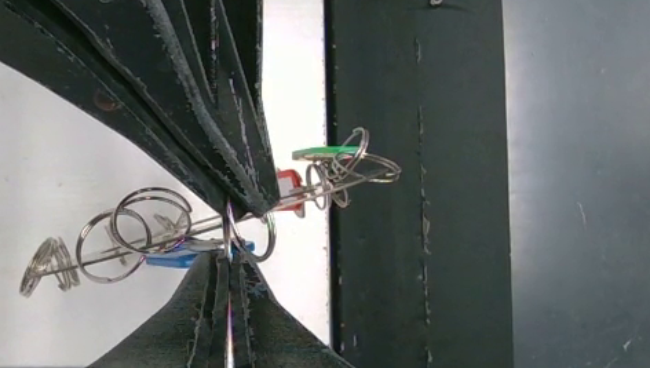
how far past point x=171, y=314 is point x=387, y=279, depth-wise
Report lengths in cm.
about 32 cm

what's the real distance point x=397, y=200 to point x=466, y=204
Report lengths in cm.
about 5 cm

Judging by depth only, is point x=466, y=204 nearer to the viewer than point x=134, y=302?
no

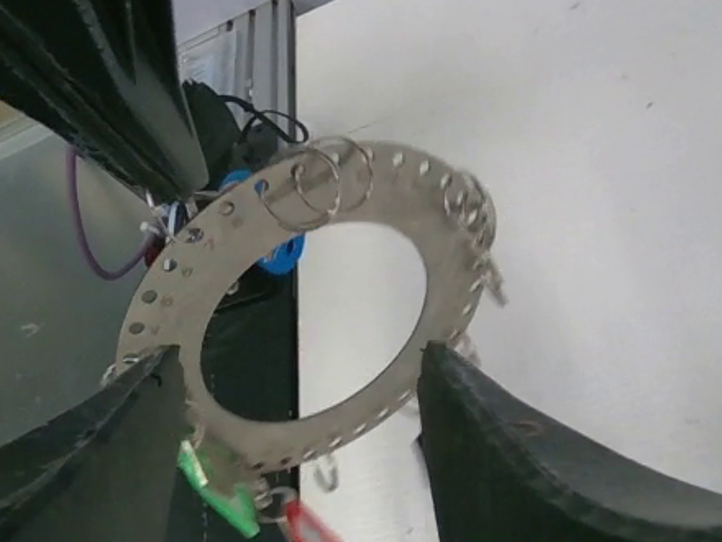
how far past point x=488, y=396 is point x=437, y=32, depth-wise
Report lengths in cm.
about 53 cm

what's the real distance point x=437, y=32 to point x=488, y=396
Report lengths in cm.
about 58 cm

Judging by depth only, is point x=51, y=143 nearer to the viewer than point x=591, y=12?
no

